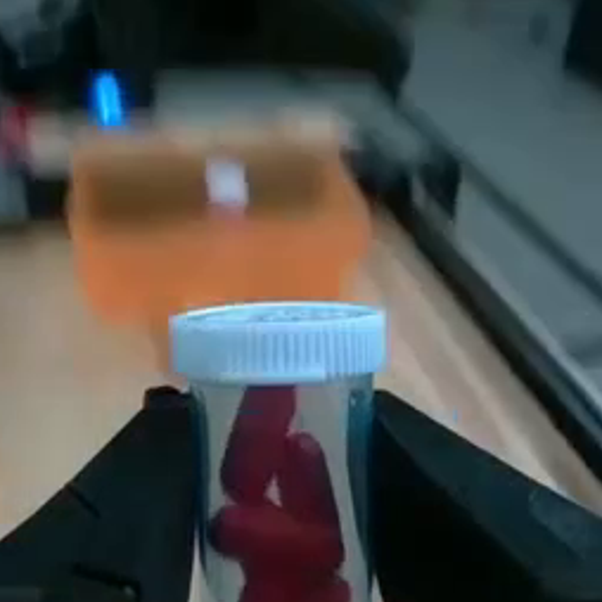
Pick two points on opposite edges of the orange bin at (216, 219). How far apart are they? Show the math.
True size ~ 17.9 cm
Edge pixels: (73, 247), (369, 230)
Apparent size = sqrt((369 - 73)**2 + (247 - 230)**2) = 296 px
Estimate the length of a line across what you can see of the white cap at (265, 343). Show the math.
True size ~ 2.6 cm
Edge pixels: (171, 343), (385, 343)
Apparent size = 385 - 171 = 214 px
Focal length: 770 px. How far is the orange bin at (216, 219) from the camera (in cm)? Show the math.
Depth = focal length * true size / apparent size = 770 * 17.9 / 296 = 46.6 cm
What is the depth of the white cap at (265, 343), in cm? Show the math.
Depth = focal length * true size / apparent size = 770 * 2.6 / 214 = 9.4 cm
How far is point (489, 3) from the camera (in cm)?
425.9
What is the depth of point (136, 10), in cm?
18.2
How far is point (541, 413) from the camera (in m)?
0.431
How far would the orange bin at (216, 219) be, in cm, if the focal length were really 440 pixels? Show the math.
Depth = focal length * true size / apparent size = 440 * 17.9 / 296 = 26.6 cm
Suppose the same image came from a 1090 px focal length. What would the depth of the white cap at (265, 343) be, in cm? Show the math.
Depth = focal length * true size / apparent size = 1090 * 2.6 / 214 = 13.2 cm
